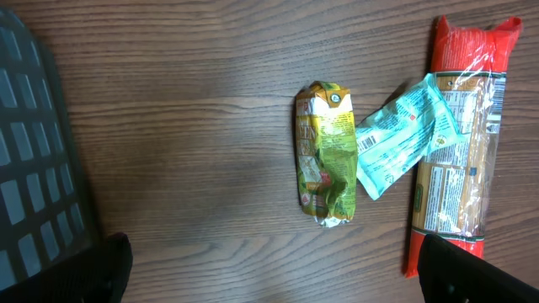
Q: How far am I from the barcode at column 500, row 81, measured at the fingertips? Measure in centimetres. Number only.
A: 32.9
Q: How far must I translate sideways so my jaws align with the teal packet? Measure in centimetres.
A: 14.9 right
Q: How far ahead of the fingertips, along the gripper's axis, is the teal packet? Measure in centimetres. Number only.
A: 20.2
